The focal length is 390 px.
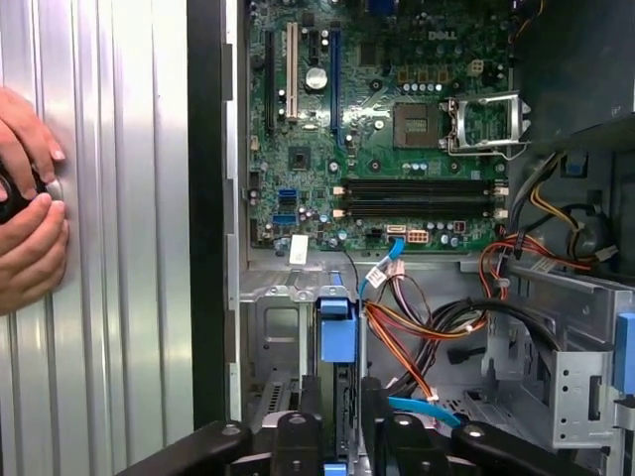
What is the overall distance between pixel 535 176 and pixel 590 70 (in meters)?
0.110

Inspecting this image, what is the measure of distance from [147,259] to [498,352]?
345 millimetres

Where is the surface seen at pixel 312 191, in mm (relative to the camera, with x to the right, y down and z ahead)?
(-5, -48, 372)

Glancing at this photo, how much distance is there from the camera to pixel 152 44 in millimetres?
382

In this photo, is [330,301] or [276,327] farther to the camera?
[276,327]

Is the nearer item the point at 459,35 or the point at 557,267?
the point at 557,267

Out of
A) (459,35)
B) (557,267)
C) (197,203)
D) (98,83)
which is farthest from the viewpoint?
(98,83)

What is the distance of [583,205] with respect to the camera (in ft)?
1.232

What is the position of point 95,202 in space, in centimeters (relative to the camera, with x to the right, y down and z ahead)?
(-22.5, -4.1, 39.4)

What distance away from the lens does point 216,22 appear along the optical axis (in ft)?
0.693

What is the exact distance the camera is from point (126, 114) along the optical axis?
38.7cm

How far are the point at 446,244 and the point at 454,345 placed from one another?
0.106 metres

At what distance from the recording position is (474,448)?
0.102 m

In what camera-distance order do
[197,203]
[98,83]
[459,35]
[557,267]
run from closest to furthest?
1. [197,203]
2. [557,267]
3. [459,35]
4. [98,83]

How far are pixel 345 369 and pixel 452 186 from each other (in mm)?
208

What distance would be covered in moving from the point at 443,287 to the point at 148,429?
0.341 m

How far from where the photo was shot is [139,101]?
0.386 metres

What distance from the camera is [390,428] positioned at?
0.108m

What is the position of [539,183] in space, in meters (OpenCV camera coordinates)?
(0.199, -0.053, 0.350)

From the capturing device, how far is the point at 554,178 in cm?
37.7

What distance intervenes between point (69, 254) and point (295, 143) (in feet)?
0.843

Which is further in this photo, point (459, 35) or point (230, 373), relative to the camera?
point (459, 35)

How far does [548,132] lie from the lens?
31.4 centimetres
